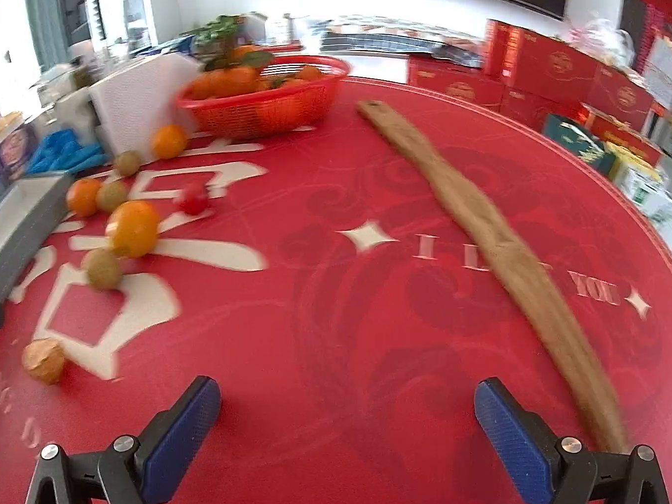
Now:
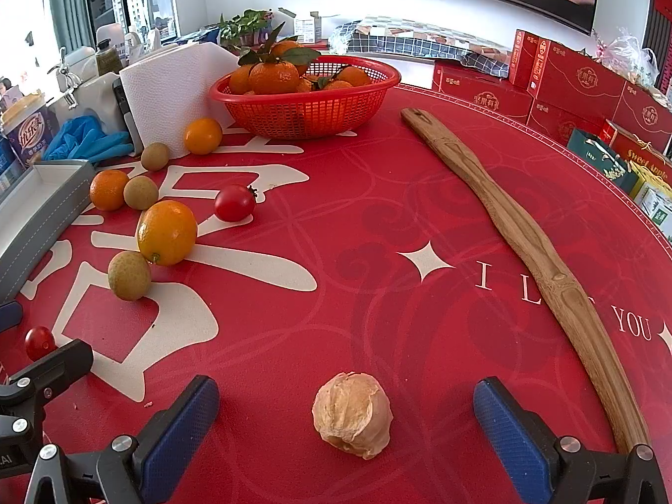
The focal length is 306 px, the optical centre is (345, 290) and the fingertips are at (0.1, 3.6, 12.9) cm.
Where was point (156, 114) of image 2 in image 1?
[126, 124]
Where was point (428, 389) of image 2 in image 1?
[363, 353]
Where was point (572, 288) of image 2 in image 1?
[518, 253]
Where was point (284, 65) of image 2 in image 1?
[241, 69]
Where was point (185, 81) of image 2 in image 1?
[151, 92]
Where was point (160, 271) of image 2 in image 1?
[128, 264]
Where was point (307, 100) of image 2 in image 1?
[261, 99]
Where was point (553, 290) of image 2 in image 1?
[498, 256]
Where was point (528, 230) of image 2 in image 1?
[472, 202]
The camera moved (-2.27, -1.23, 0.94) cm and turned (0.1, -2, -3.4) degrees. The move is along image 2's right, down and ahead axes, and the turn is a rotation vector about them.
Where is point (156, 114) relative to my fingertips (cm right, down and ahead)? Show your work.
Match in image 1: (126, 124)
Lens distortion: too large to triangulate
Depth by eye ≈ 18.8 cm
Right of the camera ≈ -15.7 cm
Down from the camera ≈ -14.7 cm
From the fingertips = (right, down, depth) − fingertips = (-15.7, -14.7, 18.8) − (0.1, 3.6, 12.9) = (-15.8, -18.3, 5.9) cm
Is that point where the fingertips would close? no
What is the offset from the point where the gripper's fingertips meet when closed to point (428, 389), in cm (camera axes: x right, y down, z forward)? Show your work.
Match in image 1: (363, 353)
Lens distortion: too large to triangulate
Depth by eye ≈ 11.2 cm
Right of the camera ≈ 3.3 cm
Down from the camera ≈ 3.9 cm
From the fingertips = (right, down, depth) − fingertips = (3.3, 3.9, 11.2) − (0.1, 3.6, 12.9) = (3.2, 0.3, -1.7) cm
Is that point where the fingertips would close? maybe
